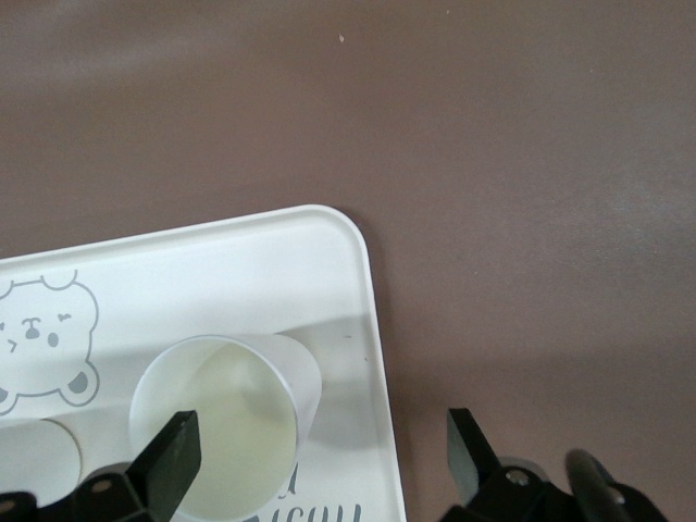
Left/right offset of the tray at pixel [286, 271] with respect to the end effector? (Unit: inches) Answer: left: 1.1 in
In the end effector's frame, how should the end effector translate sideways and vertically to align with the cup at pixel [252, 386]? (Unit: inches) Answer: left: 1.8 in and down: 1.0 in
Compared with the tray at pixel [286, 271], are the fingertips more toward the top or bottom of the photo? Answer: bottom
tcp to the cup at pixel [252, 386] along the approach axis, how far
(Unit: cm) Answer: 8.6 cm
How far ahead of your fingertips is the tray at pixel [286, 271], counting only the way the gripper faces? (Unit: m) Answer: 0.098 m
